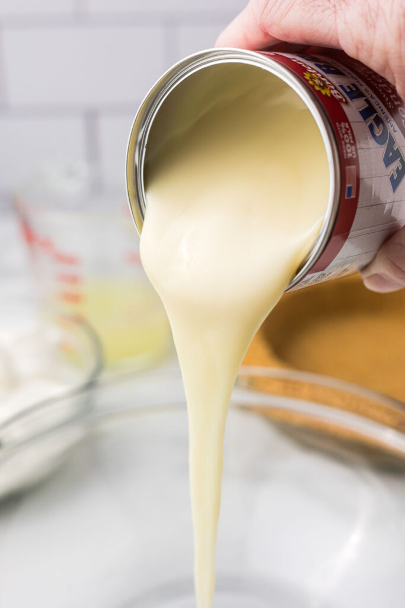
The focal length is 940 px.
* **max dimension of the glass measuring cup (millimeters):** 109
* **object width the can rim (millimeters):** 73
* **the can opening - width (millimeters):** 67
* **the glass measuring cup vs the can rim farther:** glass measuring cup
